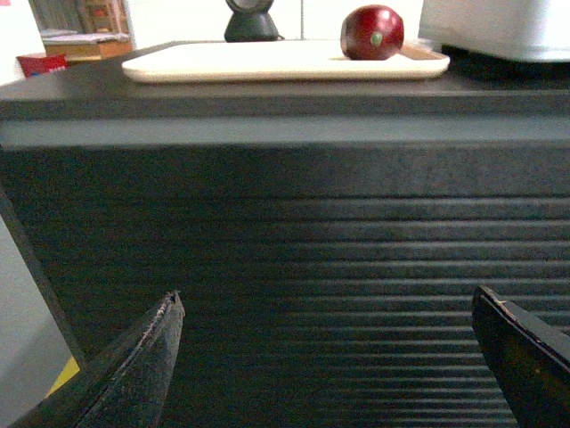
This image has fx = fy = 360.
Is it untrue that the dark red mango at <373, 33> is not right of the checkout at <286, 233>? yes
If the dark red mango at <373, 33> is going to bump into the checkout at <286, 233> by moving sideways, it has to move which way in the picture, right or left? left
If a horizontal line sweeps up the photo from its bottom edge, which would it touch first, the checkout at <286, 233> or the dark red mango at <373, 33>? the checkout
